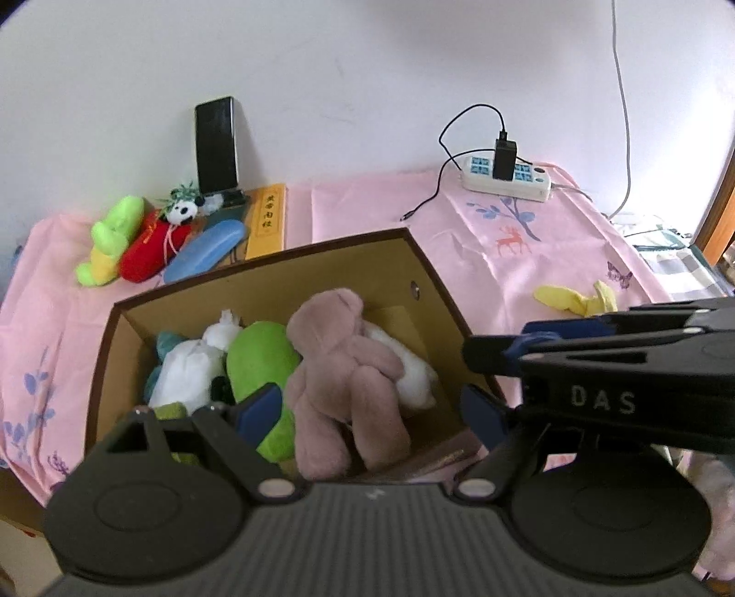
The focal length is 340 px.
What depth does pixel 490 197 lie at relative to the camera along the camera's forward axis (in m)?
0.574

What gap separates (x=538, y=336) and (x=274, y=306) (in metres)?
0.290

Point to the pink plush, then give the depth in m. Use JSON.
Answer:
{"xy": [345, 381], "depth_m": 0.247}

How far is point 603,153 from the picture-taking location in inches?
25.87

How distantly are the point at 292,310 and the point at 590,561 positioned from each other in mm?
357

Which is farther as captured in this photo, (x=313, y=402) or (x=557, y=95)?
(x=557, y=95)

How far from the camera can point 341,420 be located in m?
0.247

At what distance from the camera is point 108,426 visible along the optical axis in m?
0.214

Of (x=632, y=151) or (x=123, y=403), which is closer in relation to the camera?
(x=123, y=403)

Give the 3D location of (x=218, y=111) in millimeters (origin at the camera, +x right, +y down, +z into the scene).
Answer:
(-264, -317, 455)

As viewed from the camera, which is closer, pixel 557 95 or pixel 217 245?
pixel 217 245

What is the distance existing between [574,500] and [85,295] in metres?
0.674

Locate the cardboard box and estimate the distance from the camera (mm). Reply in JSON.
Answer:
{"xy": [426, 275], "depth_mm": 307}

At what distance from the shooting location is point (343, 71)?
0.472 meters

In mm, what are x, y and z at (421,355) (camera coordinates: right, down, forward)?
(45, 55, 361)

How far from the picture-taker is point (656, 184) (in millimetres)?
747

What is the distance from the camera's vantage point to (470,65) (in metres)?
0.491

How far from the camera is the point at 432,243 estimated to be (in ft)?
1.597

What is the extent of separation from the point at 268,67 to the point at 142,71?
0.230 metres
